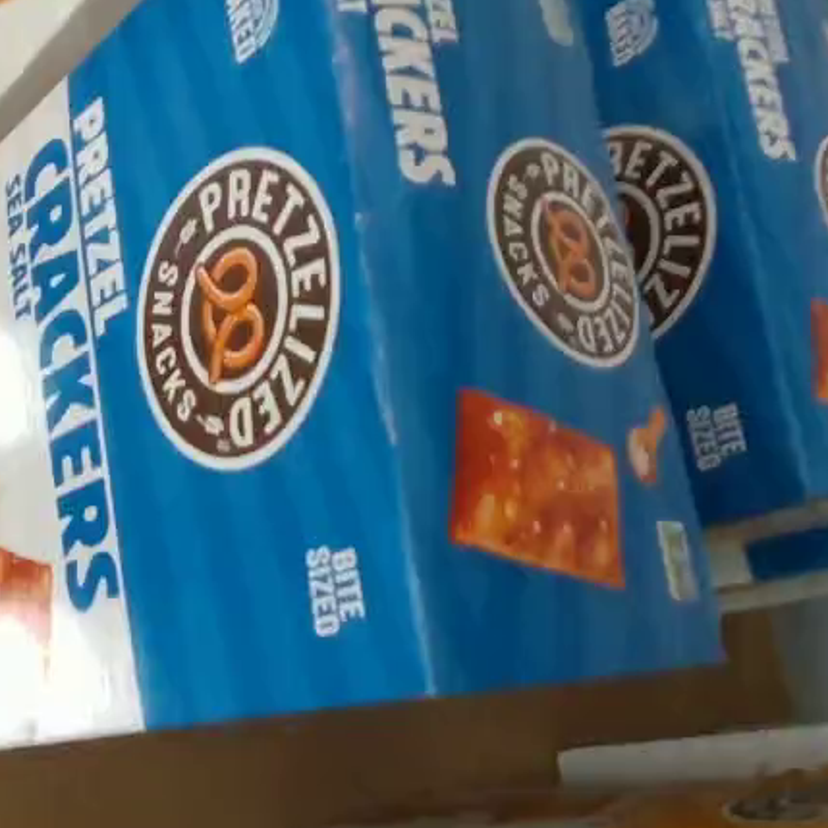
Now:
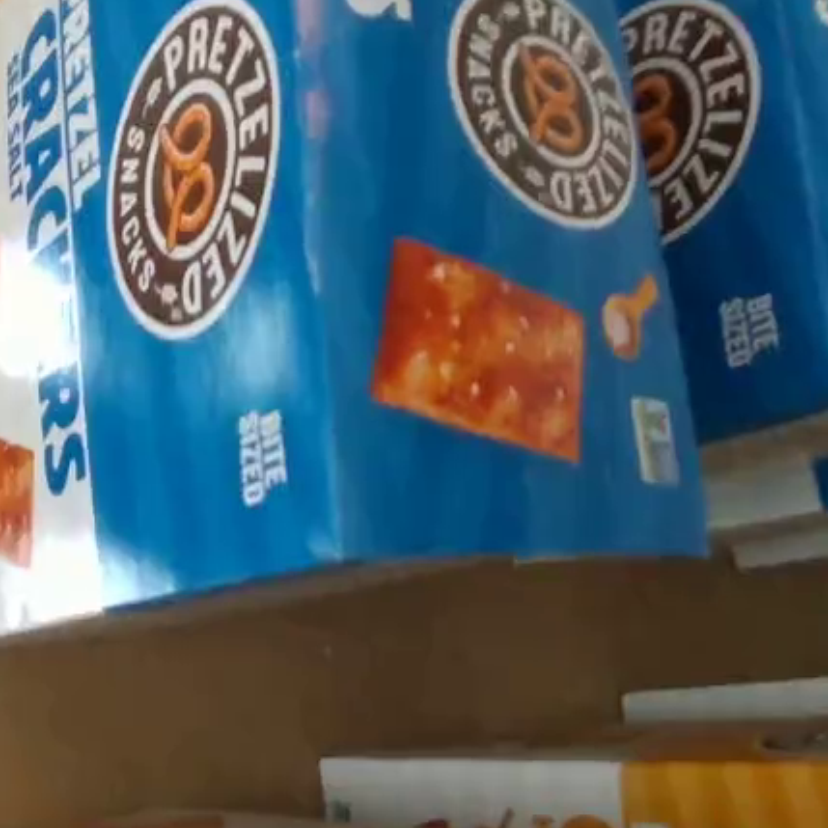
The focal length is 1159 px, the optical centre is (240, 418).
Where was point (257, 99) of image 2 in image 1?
[311, 252]
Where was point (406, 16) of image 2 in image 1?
[451, 181]
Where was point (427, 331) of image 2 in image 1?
[492, 474]
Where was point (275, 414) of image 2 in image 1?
[349, 550]
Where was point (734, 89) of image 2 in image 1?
[691, 216]
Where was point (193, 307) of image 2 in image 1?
[244, 441]
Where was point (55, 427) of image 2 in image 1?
[78, 544]
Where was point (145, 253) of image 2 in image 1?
[184, 384]
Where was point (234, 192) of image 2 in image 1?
[288, 335]
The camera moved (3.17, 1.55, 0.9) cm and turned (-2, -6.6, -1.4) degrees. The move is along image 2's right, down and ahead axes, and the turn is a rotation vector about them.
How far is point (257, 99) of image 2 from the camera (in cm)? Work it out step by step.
In image 1: (311, 252)
Lens distortion: small
With the camera's turn undone = (311, 252) rotated by (2, 6.6, 1.4) degrees = (452, 211)
Disparity in x = 452 - 257 = 195 px
Pixels from centre = 452 - 240 = 212 px
Depth = (focal length * move right - pixels from centre * move ahead) / disparity = (1159 * 3.17 - 212 * 0.9) / 195 = (3674.03 - 190.8) / 195 = 3483.23 / 195 = 17.9 cm
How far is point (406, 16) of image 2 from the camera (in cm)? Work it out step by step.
In image 1: (451, 181)
Lens distortion: small
With the camera's turn undone = (451, 181) rotated by (2, 6.6, 1.4) degrees = (601, 138)
Disparity in x = 601 - 406 = 195 px
Pixels from centre = 601 - 240 = 361 px
Depth = (focal length * move right - pixels from centre * move ahead) / disparity = (1159 * 3.17 - 361 * 0.9) / 195 = (3674.03 - 324.9) / 195 = 3349.13 / 195 = 17.2 cm
